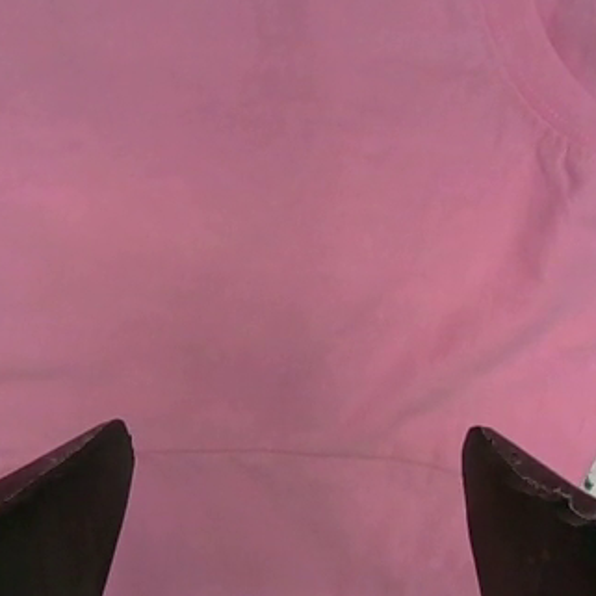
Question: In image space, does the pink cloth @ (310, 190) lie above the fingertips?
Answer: Yep.

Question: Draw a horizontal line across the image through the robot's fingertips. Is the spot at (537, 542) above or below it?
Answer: Below.

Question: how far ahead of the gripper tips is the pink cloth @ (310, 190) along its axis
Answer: Roughly 12.1 centimetres.

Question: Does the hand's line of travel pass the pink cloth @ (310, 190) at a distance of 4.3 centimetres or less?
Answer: Yep.

